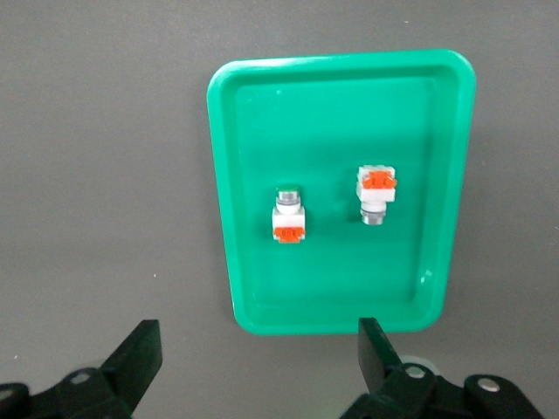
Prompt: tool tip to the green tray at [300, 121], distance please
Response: Around 26.3cm to the green tray.

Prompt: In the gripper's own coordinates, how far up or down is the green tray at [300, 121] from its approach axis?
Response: Shift 14.3cm up.

